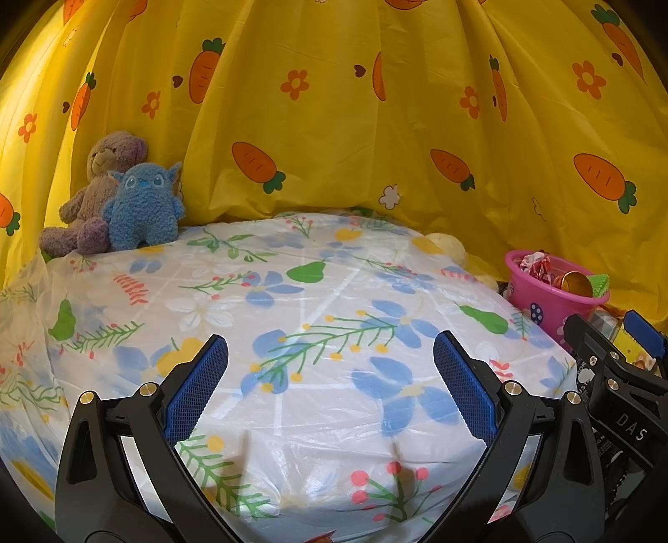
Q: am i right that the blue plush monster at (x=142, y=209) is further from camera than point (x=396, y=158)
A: No
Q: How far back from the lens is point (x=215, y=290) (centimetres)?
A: Approx. 33.5 centimetres
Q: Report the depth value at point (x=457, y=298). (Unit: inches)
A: Approx. 14.6 inches
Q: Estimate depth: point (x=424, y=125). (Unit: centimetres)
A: Approx. 59.8 centimetres
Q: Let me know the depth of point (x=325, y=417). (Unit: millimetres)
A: Approx. 177 millimetres
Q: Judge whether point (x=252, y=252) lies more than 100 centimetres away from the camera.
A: No
